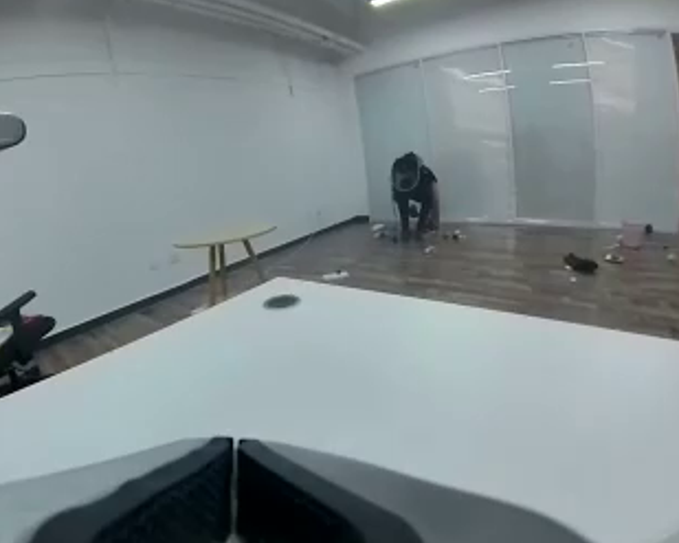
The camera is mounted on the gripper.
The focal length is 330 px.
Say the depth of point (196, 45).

259.2 cm.

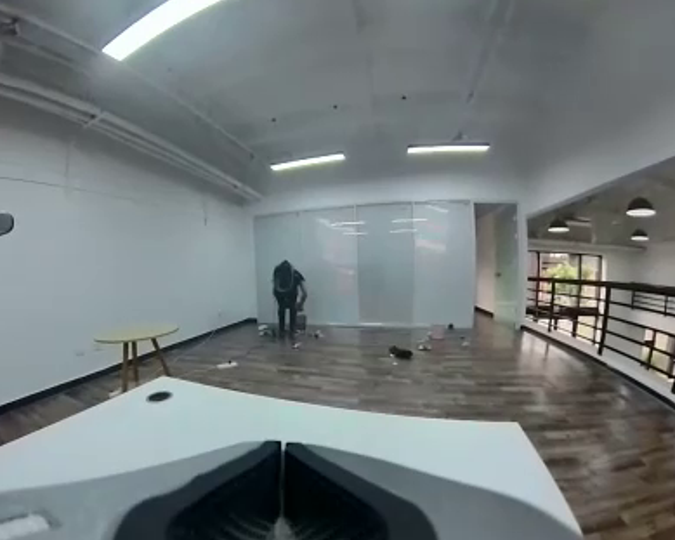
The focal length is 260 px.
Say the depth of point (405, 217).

449.1 cm.

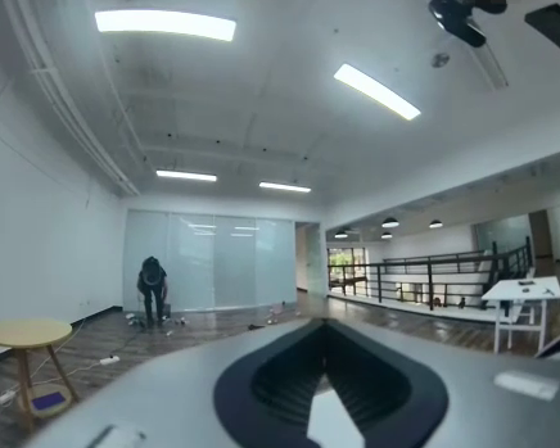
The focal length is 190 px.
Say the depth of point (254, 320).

329.7 cm.

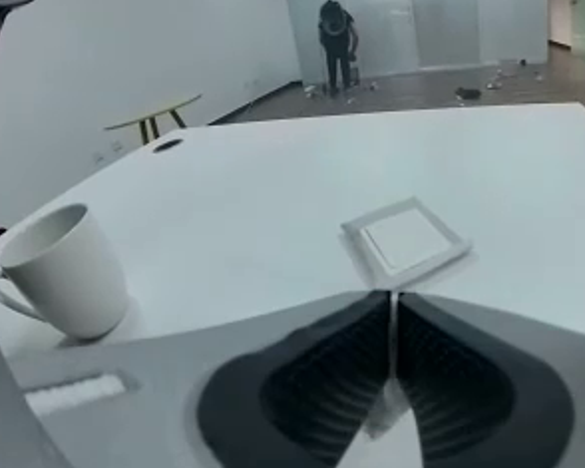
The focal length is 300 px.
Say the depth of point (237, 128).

56.9 cm.

